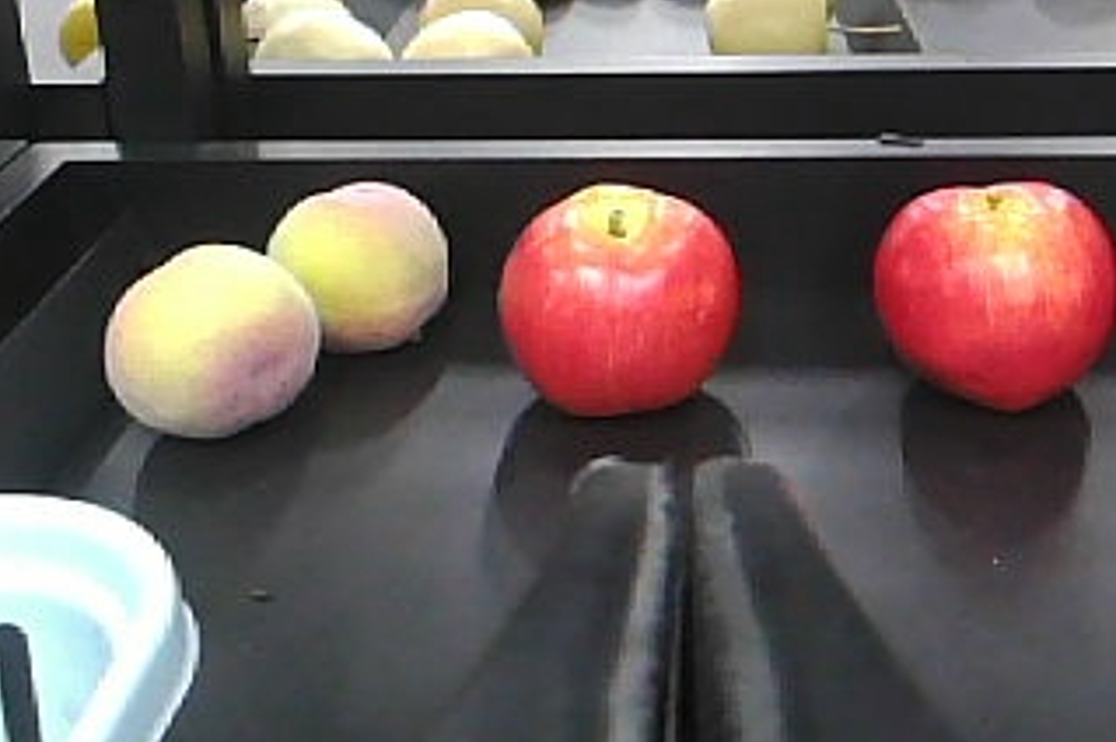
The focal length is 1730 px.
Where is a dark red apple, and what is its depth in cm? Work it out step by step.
Location: (991, 274)
Edge pixels: (997, 187), (997, 407)
Size in the image = 407 − 187 = 220 px
Real size ≈ 8.9 cm
Distance from the camera = focal length × real size / size in the image = 1730 × 8.9 / 220 = 70.0 cm
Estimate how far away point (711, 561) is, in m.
0.101
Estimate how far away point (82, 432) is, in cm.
71.7
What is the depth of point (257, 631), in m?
0.590
